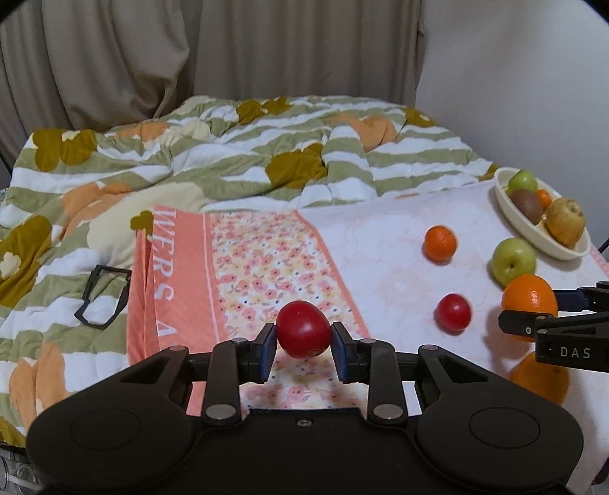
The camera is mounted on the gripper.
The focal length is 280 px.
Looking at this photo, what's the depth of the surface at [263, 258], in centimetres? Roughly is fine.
27 centimetres.
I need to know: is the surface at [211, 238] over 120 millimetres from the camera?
Yes.
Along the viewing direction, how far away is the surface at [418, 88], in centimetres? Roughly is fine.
117 centimetres.
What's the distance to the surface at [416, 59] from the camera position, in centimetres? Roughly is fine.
107 centimetres.
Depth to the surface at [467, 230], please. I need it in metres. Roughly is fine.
0.31 metres.
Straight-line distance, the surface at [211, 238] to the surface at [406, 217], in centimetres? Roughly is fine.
22 centimetres.
